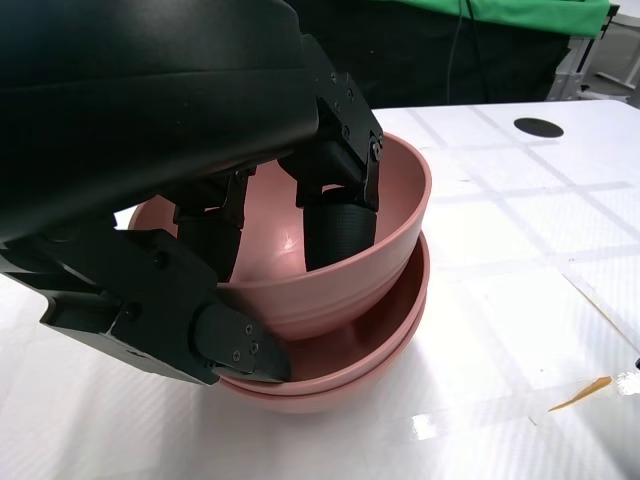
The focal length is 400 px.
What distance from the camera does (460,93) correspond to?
0.825m

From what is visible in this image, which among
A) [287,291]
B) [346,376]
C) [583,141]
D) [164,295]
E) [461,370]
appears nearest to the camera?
[164,295]

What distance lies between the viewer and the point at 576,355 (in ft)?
0.773

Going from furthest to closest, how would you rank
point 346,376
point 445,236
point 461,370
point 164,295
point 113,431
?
point 445,236 → point 461,370 → point 113,431 → point 346,376 → point 164,295

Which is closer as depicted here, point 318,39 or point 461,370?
point 461,370

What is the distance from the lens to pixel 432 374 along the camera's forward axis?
8.71 inches

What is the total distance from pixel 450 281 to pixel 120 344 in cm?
23.7

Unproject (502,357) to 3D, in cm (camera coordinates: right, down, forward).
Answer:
(10.4, 6.9, 23.2)

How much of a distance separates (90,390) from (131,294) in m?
0.165

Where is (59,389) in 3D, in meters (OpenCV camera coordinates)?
(-0.139, 0.078, 0.205)

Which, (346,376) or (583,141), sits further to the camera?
(583,141)

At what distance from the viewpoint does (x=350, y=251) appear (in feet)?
0.426

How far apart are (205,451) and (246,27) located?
18.2 centimetres

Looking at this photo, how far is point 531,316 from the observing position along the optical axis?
10.16 inches

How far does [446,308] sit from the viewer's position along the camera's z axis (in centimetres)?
26.0

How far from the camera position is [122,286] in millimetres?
78

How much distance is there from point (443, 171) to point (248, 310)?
32.5cm

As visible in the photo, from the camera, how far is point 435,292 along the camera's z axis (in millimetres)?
271

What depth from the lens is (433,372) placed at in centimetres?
22.2

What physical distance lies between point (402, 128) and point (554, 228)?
214mm

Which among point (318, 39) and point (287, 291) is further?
point (318, 39)

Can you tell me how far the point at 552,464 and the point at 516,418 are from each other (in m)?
0.024

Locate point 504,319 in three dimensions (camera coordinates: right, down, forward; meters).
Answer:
(0.116, 0.051, 0.255)
